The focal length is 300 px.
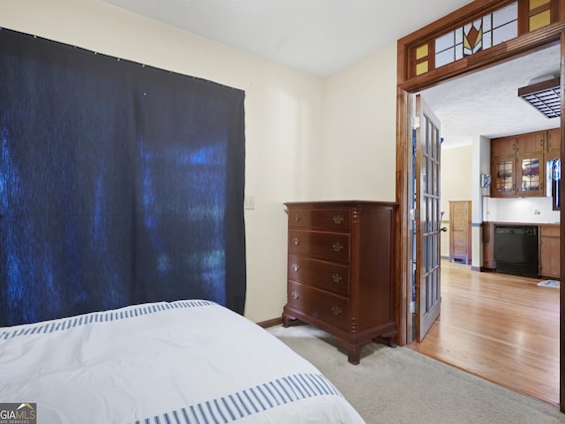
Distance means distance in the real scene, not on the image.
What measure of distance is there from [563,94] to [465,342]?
1973 mm

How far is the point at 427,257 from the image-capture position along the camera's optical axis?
2651 millimetres

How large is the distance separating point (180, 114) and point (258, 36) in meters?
0.90

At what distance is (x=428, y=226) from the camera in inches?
105

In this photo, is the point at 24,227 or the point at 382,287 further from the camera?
the point at 382,287

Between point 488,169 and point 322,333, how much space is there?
203 inches

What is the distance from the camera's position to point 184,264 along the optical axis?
7.64 ft

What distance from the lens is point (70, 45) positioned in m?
1.94

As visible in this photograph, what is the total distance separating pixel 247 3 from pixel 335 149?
1.49 metres

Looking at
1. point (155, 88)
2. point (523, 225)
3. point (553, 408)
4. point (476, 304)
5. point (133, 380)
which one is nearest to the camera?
point (133, 380)

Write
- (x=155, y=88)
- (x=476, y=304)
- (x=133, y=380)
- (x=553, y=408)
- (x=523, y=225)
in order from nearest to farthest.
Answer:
(x=133, y=380) → (x=553, y=408) → (x=155, y=88) → (x=476, y=304) → (x=523, y=225)

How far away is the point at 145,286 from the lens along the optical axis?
7.10 feet

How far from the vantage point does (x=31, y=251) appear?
1813mm

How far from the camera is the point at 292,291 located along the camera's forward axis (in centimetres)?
276

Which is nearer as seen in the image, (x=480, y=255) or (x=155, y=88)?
(x=155, y=88)

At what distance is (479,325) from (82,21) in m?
4.09

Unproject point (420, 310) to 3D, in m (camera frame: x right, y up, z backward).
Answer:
(1.16, -0.83, -2.49)

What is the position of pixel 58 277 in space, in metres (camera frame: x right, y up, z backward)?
(-1.37, -0.40, -1.88)

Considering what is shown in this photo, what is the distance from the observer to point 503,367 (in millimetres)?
2096

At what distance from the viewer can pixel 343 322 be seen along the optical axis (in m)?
2.24

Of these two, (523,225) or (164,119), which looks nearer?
(164,119)

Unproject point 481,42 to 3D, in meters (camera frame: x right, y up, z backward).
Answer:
(1.34, 1.14, -1.98)

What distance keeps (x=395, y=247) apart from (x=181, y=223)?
67.6 inches
